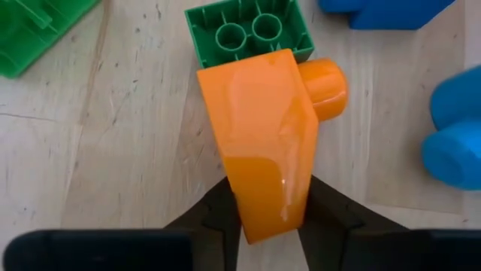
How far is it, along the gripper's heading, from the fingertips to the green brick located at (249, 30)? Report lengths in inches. ~0.8 in
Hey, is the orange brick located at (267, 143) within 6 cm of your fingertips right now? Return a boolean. true
